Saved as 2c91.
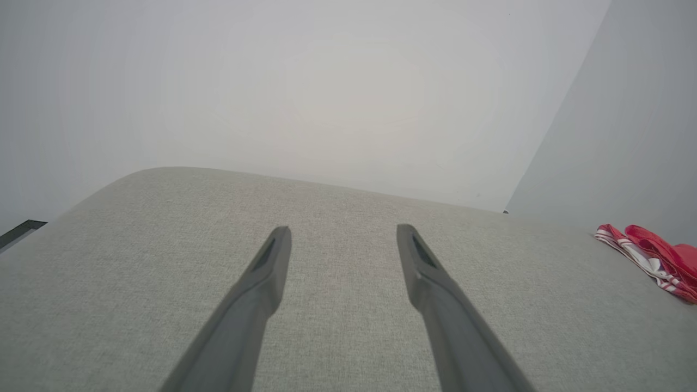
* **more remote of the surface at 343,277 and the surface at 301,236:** The surface at 301,236
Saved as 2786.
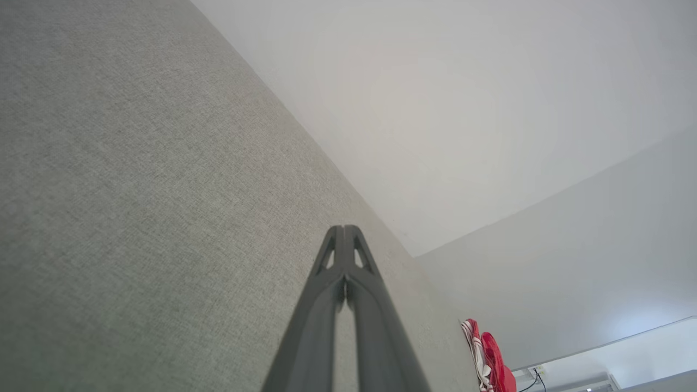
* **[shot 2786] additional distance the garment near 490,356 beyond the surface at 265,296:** 33.0 cm
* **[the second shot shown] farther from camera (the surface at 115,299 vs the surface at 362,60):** The surface at 362,60
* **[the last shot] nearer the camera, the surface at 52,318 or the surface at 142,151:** The surface at 52,318
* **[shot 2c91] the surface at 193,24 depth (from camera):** 49.7 cm
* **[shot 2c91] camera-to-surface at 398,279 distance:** 27.5 cm
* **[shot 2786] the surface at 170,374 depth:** 13.7 cm
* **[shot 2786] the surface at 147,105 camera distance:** 21.0 cm
